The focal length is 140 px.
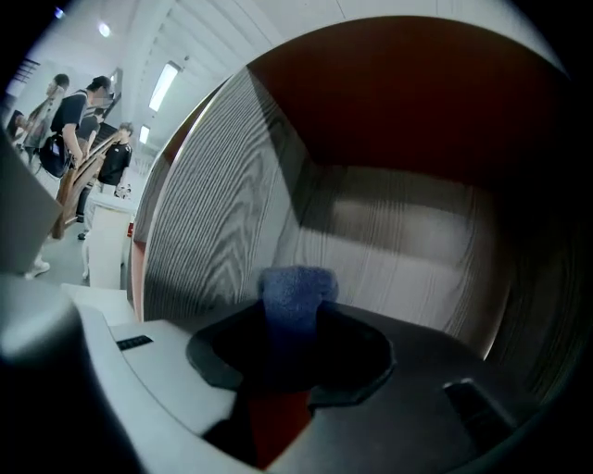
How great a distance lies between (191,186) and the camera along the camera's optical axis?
0.060 meters

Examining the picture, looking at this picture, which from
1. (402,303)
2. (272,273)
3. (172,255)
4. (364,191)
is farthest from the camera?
(364,191)

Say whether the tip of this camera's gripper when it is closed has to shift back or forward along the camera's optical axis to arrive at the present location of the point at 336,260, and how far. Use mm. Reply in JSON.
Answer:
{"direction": "forward", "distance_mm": 35}

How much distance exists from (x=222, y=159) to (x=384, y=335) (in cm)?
12.0

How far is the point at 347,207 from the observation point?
14.6 centimetres

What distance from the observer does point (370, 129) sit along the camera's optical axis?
92 mm

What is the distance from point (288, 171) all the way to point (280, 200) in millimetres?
29

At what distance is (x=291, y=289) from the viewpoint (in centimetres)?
7.4

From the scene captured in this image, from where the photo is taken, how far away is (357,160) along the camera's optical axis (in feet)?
0.449

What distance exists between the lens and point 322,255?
14.9cm

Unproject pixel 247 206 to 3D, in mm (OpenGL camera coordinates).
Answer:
(-33, 19, -96)

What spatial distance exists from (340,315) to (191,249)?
0.089 meters

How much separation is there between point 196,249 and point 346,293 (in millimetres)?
134

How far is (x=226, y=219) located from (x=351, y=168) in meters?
0.145

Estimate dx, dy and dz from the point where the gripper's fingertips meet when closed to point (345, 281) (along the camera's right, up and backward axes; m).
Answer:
(0.058, 0.003, -0.027)

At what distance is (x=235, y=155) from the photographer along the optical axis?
0.253ft

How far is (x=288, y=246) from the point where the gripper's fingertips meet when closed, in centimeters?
6.2

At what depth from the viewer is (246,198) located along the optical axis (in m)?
0.093

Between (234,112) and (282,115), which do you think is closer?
(234,112)

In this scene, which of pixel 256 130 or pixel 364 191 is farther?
pixel 364 191

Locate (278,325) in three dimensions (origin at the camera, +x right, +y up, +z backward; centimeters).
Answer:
(-1.0, -5.5, -7.4)

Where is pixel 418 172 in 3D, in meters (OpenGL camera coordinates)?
(0.131, 0.064, -0.113)

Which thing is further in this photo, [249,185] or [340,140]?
[340,140]

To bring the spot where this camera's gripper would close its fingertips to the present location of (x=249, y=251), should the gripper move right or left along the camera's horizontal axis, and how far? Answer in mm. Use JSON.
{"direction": "left", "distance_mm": 28}

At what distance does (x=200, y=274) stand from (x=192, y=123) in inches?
7.39

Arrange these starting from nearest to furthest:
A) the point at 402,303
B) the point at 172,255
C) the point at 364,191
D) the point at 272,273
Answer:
the point at 172,255 → the point at 272,273 → the point at 402,303 → the point at 364,191

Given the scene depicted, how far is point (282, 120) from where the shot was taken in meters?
0.101
